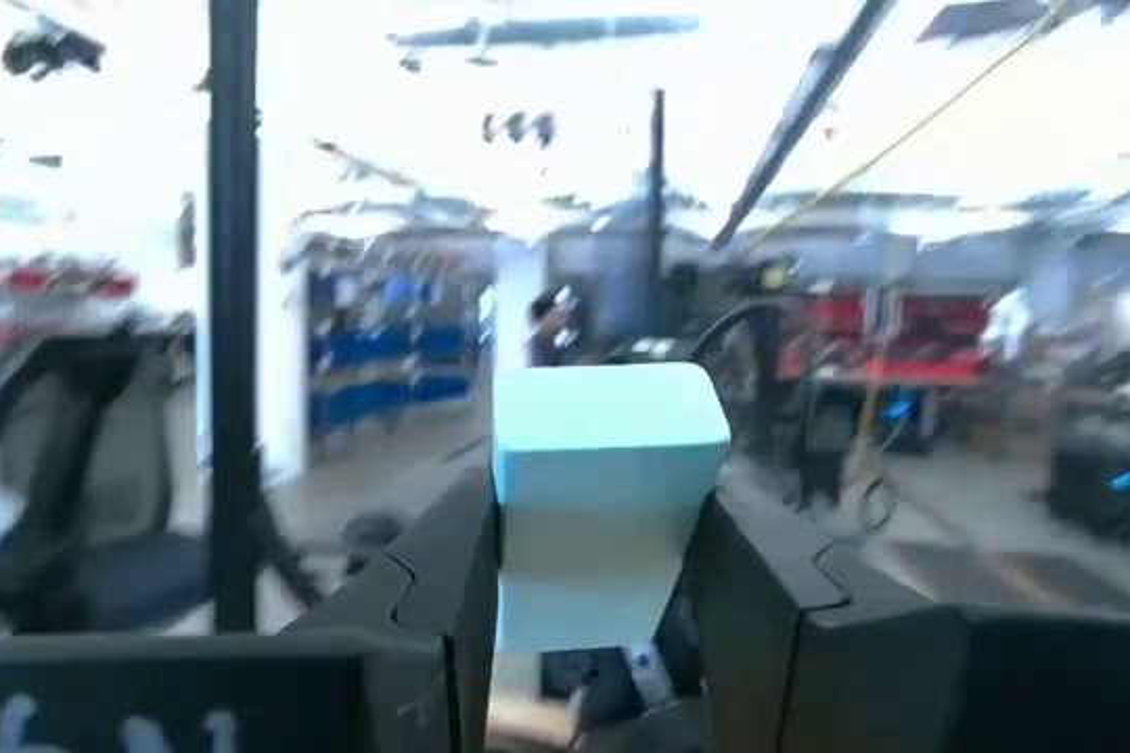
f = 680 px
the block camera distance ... 3.3 inches
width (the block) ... 1.0 inches
